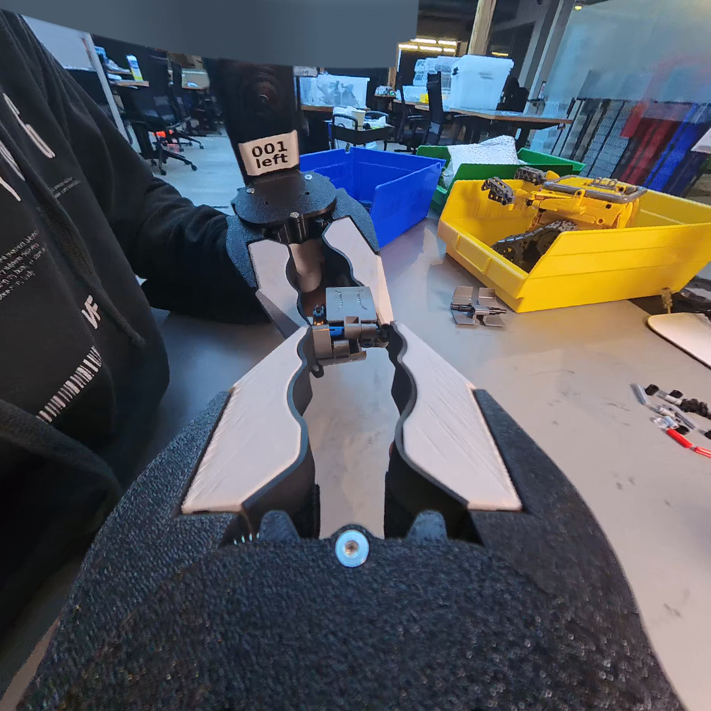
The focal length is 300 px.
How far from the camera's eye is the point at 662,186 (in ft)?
11.642

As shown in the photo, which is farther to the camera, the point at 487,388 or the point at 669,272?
the point at 669,272

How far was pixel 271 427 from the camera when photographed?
3.15 inches

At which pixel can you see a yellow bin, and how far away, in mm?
(577, 277), 340 mm

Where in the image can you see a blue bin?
[384, 184]

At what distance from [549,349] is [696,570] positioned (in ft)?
0.636

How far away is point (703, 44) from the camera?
118.44 inches

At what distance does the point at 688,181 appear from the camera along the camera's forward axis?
339.8 centimetres

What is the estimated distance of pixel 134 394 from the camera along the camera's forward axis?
21.6cm

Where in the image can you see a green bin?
[500,169]

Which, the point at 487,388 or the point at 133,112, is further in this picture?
the point at 133,112

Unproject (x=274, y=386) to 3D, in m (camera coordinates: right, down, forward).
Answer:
(-0.025, 0.010, 0.094)

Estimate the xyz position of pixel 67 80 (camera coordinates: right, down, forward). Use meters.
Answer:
(-0.248, -0.237, 0.257)

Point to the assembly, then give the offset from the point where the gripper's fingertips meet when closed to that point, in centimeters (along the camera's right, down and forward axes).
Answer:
(338, 342), offset (-0.8, 0.8, -1.3)

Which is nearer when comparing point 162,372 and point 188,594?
point 188,594

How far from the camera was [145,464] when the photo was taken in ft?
0.666

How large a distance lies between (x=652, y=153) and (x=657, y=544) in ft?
17.693

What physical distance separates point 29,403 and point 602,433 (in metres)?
0.367

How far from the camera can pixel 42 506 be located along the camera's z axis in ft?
0.468

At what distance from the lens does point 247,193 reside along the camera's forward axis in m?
0.215
